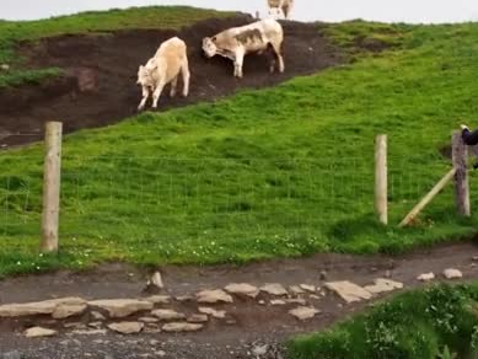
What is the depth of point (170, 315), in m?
10.70
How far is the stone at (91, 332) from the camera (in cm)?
1016.4
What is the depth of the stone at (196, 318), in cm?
1078.1
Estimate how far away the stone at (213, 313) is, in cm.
1098.4
